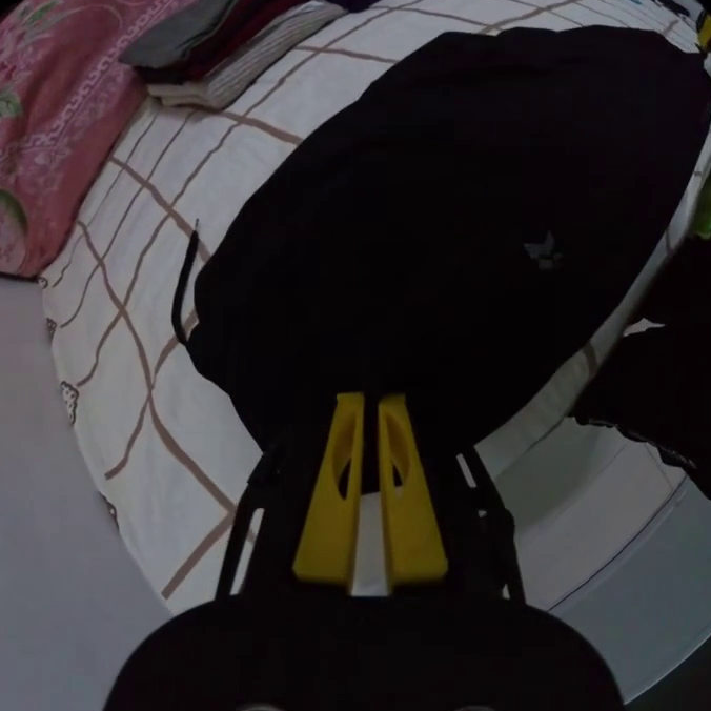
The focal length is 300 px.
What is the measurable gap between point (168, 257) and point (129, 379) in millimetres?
194

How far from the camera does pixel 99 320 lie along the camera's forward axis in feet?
1.437

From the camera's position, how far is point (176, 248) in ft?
1.217

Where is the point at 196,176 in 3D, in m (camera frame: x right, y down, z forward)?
(-0.247, -0.291, 0.384)

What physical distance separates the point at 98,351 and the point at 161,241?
0.239m

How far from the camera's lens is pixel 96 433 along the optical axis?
1.223 feet

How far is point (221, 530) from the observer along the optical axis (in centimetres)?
29.4

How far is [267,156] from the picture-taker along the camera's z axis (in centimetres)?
34.2

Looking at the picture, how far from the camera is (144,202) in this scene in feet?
1.452

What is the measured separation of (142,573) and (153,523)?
9.1cm

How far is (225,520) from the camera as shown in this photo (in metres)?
0.296

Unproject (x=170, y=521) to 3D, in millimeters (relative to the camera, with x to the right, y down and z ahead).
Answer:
(-243, 206, 297)

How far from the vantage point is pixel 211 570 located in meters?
0.279

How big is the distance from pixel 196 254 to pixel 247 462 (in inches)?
10.81

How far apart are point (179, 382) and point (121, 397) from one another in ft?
0.545

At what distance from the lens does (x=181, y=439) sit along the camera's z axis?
0.313m

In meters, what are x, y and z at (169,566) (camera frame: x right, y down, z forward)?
(-0.256, 0.274, 0.283)

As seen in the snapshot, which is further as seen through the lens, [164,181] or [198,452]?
[164,181]

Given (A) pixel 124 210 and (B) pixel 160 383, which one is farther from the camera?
(A) pixel 124 210

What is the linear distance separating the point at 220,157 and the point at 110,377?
0.394 m
